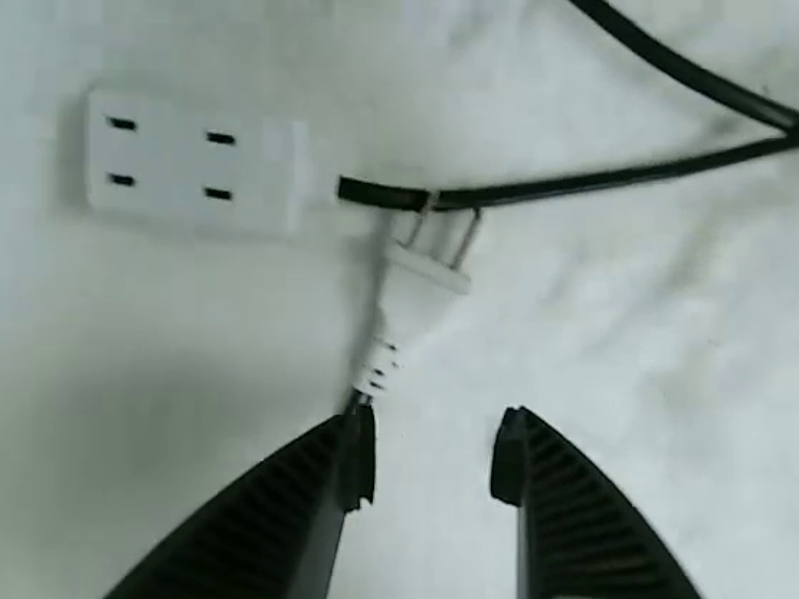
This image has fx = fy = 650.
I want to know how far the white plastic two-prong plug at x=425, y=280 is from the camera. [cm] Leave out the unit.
16.8
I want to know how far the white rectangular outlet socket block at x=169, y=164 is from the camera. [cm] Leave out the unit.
16.3
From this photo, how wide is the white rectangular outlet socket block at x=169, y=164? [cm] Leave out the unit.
2.9
